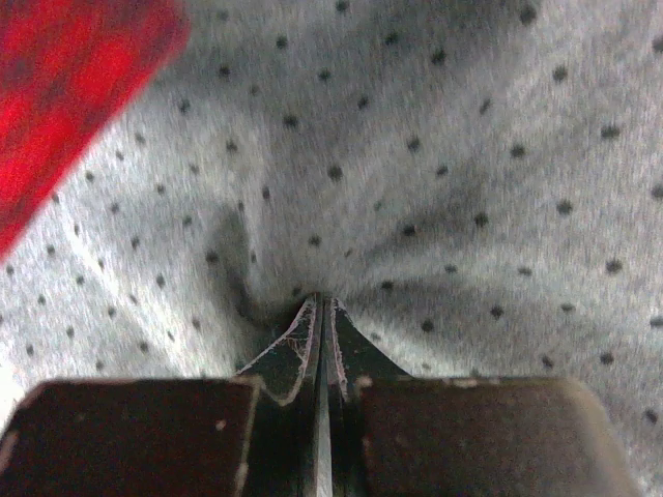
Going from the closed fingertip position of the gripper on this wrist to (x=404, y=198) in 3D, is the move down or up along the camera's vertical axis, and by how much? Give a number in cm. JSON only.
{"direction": "up", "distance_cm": 3.7}

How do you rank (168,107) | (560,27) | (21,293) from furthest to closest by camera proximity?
(21,293)
(168,107)
(560,27)

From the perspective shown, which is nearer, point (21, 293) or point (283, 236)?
point (283, 236)

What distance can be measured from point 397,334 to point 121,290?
10.3cm

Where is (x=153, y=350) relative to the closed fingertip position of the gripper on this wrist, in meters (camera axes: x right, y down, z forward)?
(-0.066, 0.018, 0.006)

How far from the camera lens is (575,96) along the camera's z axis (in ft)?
0.371

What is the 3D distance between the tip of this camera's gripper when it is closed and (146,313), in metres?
0.067

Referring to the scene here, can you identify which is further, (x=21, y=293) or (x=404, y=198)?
(x=21, y=293)

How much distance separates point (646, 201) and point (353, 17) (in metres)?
0.100

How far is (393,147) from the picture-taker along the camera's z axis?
12.5 cm

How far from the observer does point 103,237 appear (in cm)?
14.6

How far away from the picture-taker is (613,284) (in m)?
0.123

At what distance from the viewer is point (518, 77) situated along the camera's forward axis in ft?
0.374

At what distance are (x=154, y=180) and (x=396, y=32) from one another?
3.57 inches

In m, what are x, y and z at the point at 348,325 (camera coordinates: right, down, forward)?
(0.005, 0.021, 0.112)

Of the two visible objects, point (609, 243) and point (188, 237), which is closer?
point (609, 243)

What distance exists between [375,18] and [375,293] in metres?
0.086

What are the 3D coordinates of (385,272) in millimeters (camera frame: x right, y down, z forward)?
(19, 8, 138)

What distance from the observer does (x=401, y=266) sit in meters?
0.137

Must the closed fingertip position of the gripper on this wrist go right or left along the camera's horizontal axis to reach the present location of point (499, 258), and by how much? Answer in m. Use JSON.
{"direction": "right", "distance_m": 0.056}

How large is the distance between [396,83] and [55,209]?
12.6 centimetres

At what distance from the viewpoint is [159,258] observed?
0.144 m

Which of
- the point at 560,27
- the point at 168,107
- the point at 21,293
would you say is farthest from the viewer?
the point at 21,293

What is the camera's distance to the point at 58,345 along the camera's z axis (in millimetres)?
162

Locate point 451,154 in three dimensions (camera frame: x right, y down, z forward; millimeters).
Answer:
(37, -29, 123)

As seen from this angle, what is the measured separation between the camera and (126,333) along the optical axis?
0.157 m

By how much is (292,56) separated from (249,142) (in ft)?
0.097
